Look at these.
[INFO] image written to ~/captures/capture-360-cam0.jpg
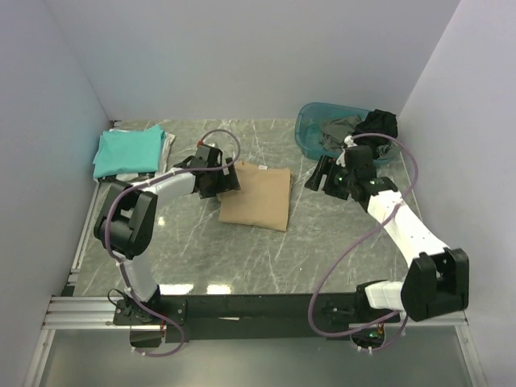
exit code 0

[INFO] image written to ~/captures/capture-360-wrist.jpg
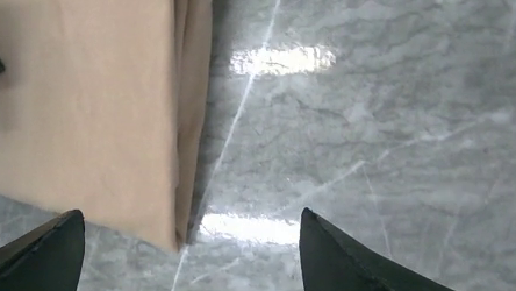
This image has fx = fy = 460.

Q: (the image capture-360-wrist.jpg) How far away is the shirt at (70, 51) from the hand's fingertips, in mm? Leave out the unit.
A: 221
